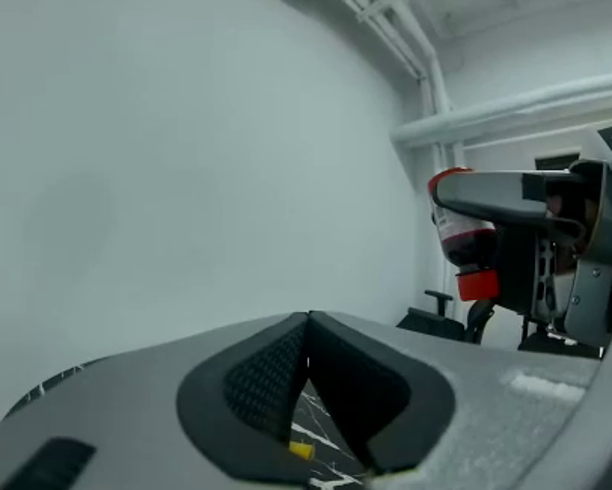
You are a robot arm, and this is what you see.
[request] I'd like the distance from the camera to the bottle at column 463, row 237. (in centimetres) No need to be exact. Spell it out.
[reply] Fourteen centimetres.
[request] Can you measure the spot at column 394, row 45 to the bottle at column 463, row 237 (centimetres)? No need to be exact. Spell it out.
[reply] Two hundred twenty-nine centimetres.
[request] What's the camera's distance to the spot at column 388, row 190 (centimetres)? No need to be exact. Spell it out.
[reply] One hundred eighty-four centimetres.
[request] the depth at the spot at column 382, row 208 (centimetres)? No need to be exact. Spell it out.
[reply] One hundred seventy-seven centimetres.
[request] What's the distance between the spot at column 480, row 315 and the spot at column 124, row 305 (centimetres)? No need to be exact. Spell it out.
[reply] One hundred ninety-one centimetres.
